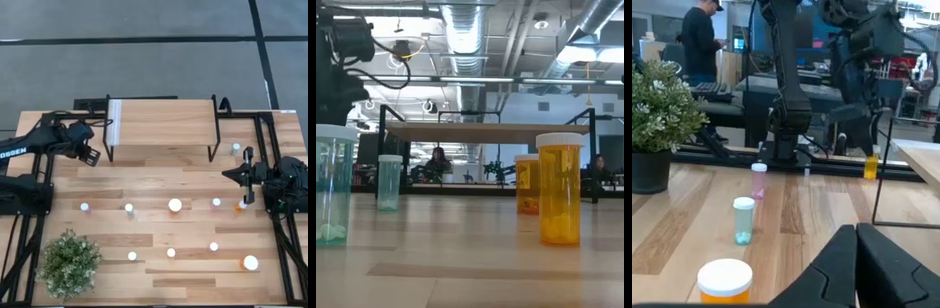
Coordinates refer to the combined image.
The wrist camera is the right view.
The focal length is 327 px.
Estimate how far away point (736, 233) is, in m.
0.45
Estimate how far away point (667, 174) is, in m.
0.57
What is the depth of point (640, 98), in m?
0.48
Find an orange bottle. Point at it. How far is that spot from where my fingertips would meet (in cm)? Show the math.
Where the fingertips would meet: pixel (856, 240), depth ≈ 10.9 cm
Orange bottle: pixel (725, 282), depth ≈ 26.6 cm
Forward = object depth − fingertip depth = 26.6 − 10.9 = 15.7 cm
Right of the fingertips ≈ -9.2 cm
Down from the fingertips ≈ 6.1 cm
Total distance = √(forward² + right² + down²) = √(15.7² + (-9.2)² + 6.1²) = 19.2 cm
